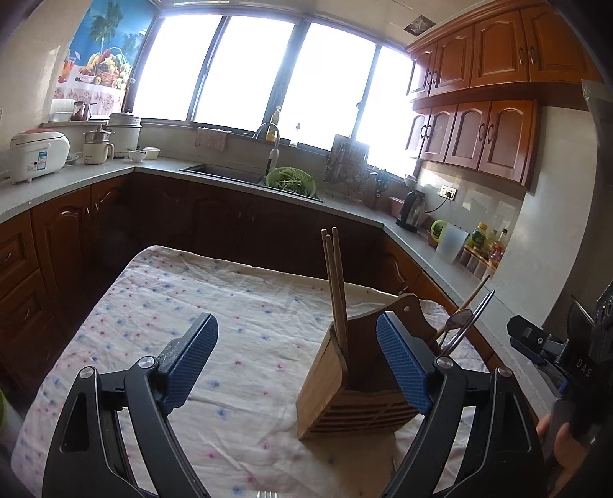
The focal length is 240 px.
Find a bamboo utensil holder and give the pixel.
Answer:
(345, 387)

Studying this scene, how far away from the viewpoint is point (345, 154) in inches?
56.65

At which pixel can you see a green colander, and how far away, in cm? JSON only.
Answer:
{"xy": [290, 182], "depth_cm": 139.5}

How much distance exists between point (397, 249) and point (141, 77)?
242.7 centimetres

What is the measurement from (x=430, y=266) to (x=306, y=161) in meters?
1.172

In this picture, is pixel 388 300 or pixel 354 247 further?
pixel 354 247

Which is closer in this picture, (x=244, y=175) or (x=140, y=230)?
(x=140, y=230)

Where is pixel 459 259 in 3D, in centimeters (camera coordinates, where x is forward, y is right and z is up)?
(98.4, 83.4, -4.0)

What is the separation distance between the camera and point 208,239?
123.2 centimetres

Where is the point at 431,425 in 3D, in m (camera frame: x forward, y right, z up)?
(0.044, 0.038, -0.048)

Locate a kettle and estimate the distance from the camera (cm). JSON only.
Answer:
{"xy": [413, 209], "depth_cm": 126.4}

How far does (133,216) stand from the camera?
113.9cm

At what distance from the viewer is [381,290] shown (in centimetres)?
110.0

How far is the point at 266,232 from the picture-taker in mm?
1233

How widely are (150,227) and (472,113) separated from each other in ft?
6.371

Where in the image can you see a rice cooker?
[36,155]

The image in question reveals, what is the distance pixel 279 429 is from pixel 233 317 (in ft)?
0.673

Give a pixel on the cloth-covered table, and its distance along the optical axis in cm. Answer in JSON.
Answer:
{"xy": [214, 307], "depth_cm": 38.9}

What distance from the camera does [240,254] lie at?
1282mm

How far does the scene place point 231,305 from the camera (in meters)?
0.407

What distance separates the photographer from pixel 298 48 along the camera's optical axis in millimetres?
1394

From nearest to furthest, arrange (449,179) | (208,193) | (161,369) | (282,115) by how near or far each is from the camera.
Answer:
(161,369) → (208,193) → (449,179) → (282,115)

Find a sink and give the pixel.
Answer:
[225,172]
